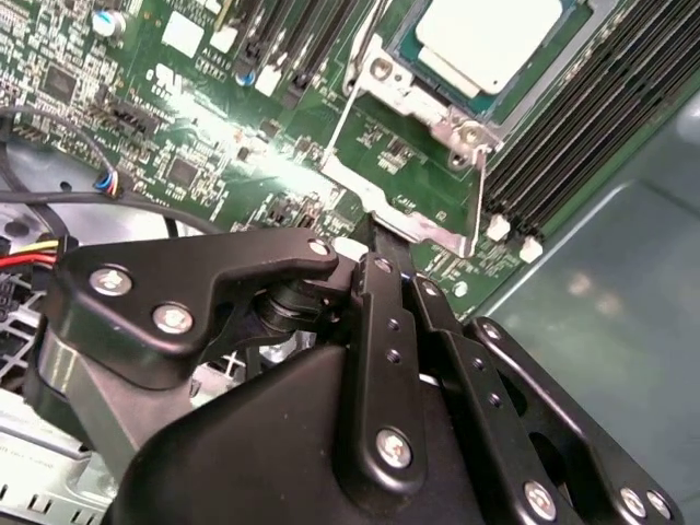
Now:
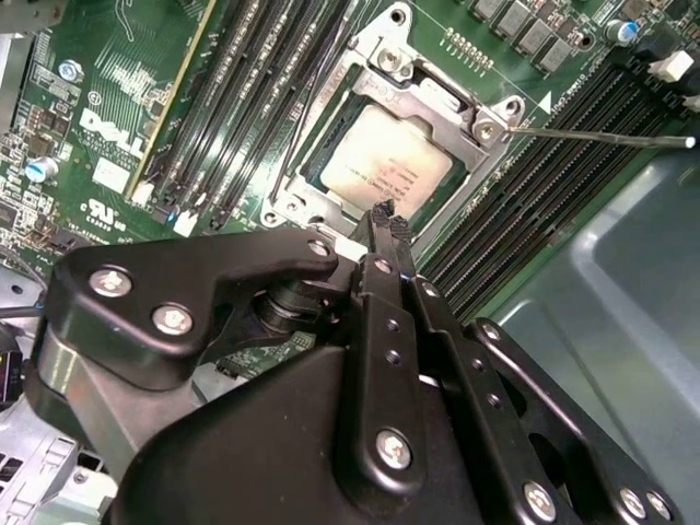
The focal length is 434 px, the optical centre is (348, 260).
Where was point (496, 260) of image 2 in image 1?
[592, 139]
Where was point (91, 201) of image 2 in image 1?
[158, 68]
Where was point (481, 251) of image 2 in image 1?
[578, 127]
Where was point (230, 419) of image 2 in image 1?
on the gripper
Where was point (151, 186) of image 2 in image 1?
[234, 33]
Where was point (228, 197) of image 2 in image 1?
[310, 58]
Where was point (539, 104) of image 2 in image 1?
out of view
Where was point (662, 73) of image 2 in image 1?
out of view
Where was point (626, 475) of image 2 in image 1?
on the gripper
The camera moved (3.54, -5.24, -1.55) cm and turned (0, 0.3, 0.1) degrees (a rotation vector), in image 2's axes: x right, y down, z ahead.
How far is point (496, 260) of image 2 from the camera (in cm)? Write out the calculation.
Match in image 1: (592, 139)
Lens distortion: small
Without the rotation = (592, 139) rotated by (0, -0.3, -0.1) degrees = (589, 139)
Disparity in y = 139 - 260 = -121 px
Pixels from centre = 139 - 260 = -121 px
Depth = (focal length × move down - pixels from centre × move ahead) / disparity = (434 × (-5.24) - (-121) × (-1.55)) / (-121) = (-2274.16 - 187.55) / (-121) = -2461.71 / (-121) = 20.3 cm
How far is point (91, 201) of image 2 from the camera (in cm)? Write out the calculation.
Match in image 1: (158, 68)
Lens distortion: small
Without the rotation = (158, 68) rotated by (0, -0.3, -0.1) degrees = (155, 68)
Disparity in y = 68 - 201 = -133 px
Pixels from centre = 68 - 260 = -192 px
Depth = (focal length × move down - pixels from centre × move ahead) / disparity = (434 × (-5.24) - (-192) × (-1.55)) / (-133) = (-2274.16 - 297.6) / (-133) = -2571.76 / (-133) = 19.3 cm
